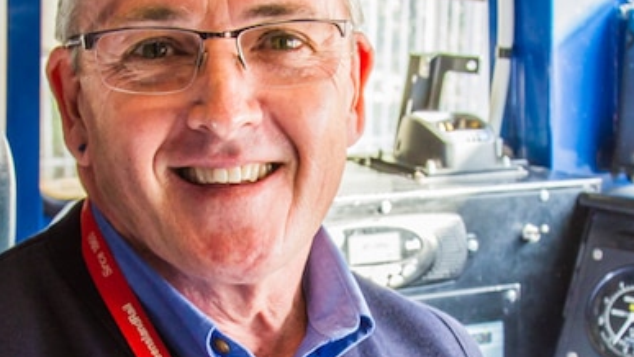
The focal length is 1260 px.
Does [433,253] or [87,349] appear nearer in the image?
[87,349]

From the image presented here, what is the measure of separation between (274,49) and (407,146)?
147 centimetres

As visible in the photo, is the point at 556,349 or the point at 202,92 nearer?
the point at 202,92

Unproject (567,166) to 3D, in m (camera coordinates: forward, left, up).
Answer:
(3.01, -0.60, 0.03)

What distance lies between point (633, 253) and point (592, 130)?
36 cm

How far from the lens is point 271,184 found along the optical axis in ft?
4.72

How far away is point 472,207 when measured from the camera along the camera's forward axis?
272 cm

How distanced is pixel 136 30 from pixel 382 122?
8.04 ft

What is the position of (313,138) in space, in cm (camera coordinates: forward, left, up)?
(145, 0, 5)

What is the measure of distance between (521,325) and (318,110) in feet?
5.02

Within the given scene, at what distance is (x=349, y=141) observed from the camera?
1583 millimetres

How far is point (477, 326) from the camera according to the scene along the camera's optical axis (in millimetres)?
2783

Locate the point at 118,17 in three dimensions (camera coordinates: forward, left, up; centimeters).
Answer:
(141, 22, 18)

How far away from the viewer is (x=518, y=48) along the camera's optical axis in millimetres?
3050

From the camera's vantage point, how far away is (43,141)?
2.98 meters

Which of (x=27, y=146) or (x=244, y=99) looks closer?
(x=244, y=99)

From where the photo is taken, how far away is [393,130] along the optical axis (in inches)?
125

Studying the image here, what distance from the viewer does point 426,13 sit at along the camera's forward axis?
360 cm

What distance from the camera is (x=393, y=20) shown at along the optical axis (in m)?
3.67

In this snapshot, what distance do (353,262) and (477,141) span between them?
45 cm

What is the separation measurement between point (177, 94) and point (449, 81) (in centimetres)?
179
